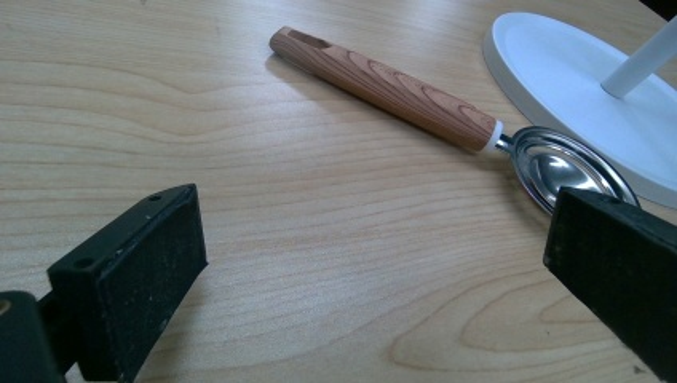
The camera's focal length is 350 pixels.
lens-to-spoon near (415,104) distance: 16.6cm
depth of the spot at pixel (37,254): 9.5cm
depth at the spot at pixel (618,321): 6.9cm
viewer distance to the spot at pixel (229,351): 9.5cm
the spot at pixel (497,270) z distance from camera: 14.0cm
the spot at pixel (112,47) depth estimate: 14.9cm
